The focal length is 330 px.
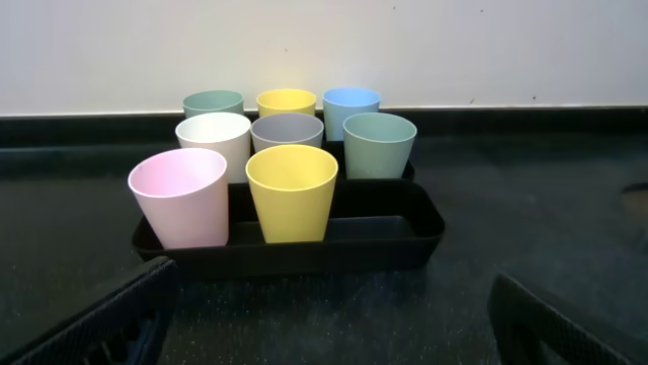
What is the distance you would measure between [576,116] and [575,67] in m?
0.079

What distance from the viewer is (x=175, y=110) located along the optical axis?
0.486 metres

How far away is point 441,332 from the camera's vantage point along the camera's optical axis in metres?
0.238

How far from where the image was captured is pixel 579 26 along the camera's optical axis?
44.9 cm

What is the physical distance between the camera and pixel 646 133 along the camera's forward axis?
537 mm

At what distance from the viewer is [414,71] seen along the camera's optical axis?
0.456 metres

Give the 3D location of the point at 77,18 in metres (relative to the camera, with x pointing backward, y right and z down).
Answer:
(-0.416, -0.306, -0.210)

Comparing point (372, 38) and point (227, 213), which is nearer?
point (227, 213)

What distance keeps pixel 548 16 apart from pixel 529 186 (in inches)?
9.23

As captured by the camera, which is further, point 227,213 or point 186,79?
point 186,79

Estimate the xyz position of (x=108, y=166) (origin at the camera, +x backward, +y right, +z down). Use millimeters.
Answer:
(-443, -282, -23)

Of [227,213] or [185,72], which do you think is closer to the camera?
[227,213]

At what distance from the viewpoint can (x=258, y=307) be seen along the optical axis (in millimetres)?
255

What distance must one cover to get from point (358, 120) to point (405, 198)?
98 millimetres

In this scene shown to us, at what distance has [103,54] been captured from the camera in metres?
0.439

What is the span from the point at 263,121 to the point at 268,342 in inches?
8.72

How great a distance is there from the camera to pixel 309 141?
0.323 m

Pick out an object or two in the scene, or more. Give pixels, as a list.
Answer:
- black rectangular plastic tray [405,238]
